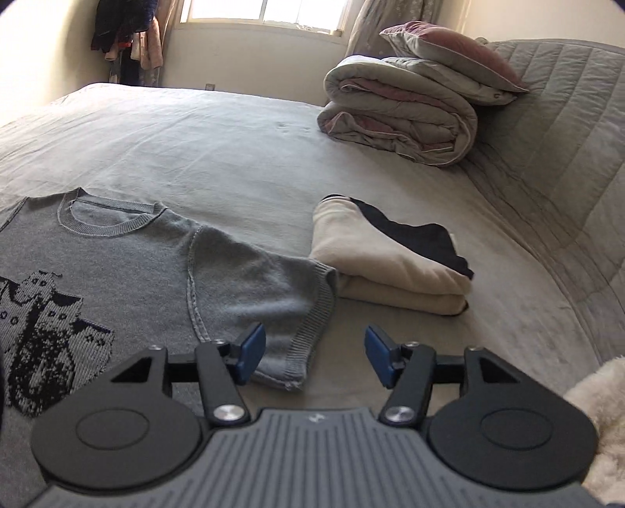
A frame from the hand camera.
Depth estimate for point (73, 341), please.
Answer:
About 18.2 cm
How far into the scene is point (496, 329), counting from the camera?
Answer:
About 31.4 cm
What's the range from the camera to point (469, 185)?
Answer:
About 72.8 cm
